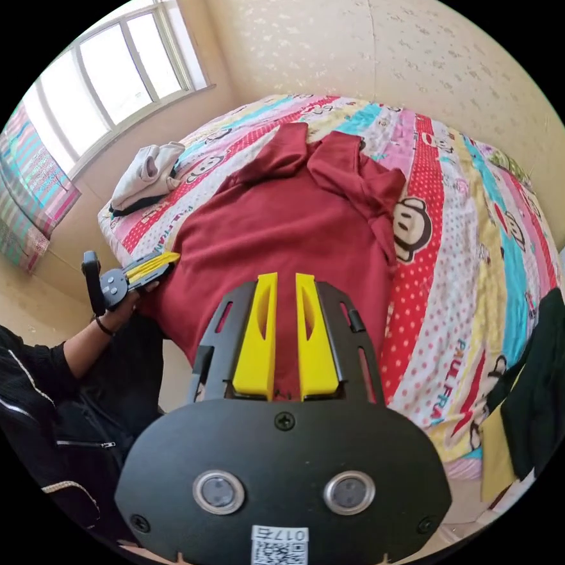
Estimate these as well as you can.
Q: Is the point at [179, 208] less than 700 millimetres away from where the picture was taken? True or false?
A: True.
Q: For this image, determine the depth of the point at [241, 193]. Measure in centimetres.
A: 40.1 centimetres, roughly.
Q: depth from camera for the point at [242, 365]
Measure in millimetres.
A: It's 66 millimetres away.
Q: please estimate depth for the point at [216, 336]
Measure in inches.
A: About 3.0 inches from the camera.
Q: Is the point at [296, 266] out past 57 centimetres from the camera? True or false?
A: False.
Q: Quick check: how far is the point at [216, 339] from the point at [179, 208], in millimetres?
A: Somewhere around 500 millimetres.
